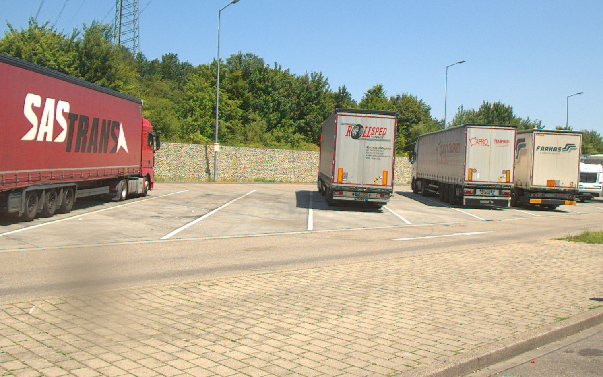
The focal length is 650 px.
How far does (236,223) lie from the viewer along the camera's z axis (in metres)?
19.8

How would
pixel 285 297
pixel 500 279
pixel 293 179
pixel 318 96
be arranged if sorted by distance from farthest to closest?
pixel 318 96 > pixel 293 179 > pixel 500 279 > pixel 285 297

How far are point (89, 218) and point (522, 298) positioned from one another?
1454 cm

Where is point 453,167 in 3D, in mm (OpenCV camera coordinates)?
(8047, -1059, 34231)

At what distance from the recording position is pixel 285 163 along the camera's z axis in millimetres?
53912

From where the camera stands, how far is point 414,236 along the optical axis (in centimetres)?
1730

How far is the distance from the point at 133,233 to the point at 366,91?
56.3 metres

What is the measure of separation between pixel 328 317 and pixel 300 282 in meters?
1.89

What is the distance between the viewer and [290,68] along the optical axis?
194 ft

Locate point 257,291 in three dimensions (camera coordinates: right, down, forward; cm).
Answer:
(-52, 117, 781)

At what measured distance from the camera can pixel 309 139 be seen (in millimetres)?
59063

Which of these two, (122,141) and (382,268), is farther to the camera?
(122,141)

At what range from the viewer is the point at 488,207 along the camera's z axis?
32.9m

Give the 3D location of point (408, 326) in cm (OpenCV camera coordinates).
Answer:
(105, 129, 634)

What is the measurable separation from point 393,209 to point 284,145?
29.9 metres

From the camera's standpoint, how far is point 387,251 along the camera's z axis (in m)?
13.2

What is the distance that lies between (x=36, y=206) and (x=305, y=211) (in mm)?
10583

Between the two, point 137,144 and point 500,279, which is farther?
point 137,144

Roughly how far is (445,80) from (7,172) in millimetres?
57906

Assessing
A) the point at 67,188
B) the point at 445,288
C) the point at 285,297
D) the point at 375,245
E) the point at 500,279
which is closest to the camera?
the point at 285,297

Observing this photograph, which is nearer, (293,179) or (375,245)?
(375,245)

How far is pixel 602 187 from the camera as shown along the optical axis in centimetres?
4438

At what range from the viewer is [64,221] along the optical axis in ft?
60.4
